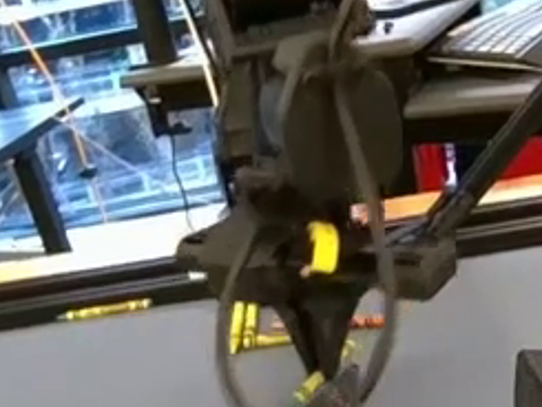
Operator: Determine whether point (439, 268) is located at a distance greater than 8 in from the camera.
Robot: Yes.
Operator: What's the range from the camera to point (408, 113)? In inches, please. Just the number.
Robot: 36.1
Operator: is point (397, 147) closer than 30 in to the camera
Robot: Yes.
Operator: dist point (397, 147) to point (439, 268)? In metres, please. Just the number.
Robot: 0.079
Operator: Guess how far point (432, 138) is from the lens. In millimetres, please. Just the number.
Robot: 921
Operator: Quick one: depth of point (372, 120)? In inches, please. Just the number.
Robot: 13.8
